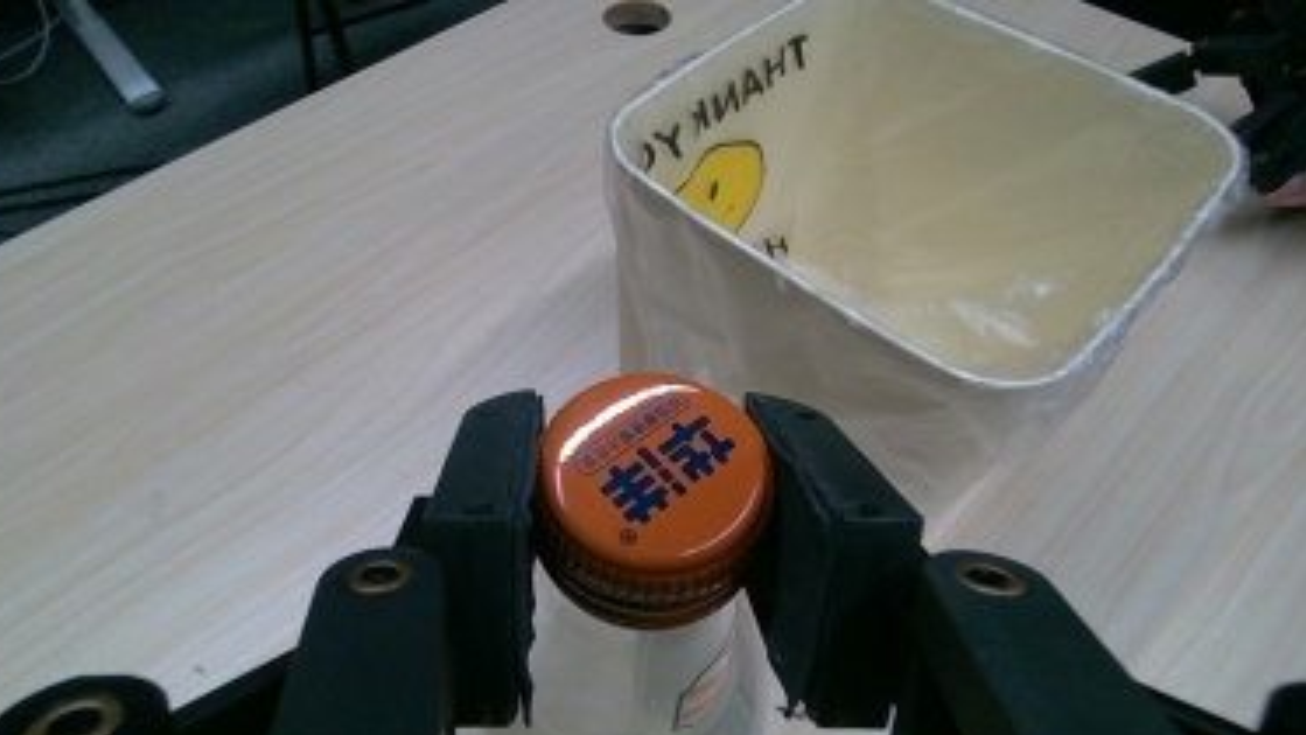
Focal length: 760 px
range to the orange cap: 89 mm
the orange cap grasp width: 26 mm
